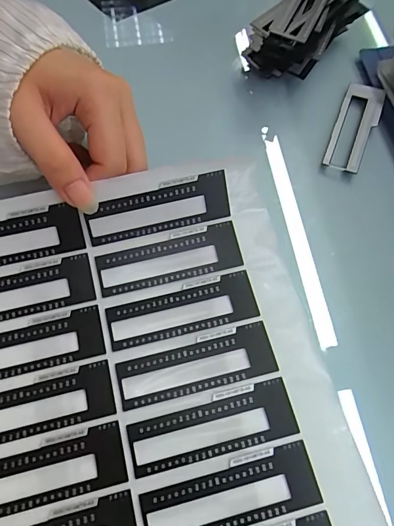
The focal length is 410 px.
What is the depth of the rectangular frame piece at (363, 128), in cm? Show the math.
Edge pixels: (369, 86), (340, 172)
Real size ≈ 6.8 cm
Size in the image = √((369 − 340)² + (172 − 86)²) = 91 px
Depth = focal length × real size / size in the image = 410 × 6.8 / 91 = 30.6 cm
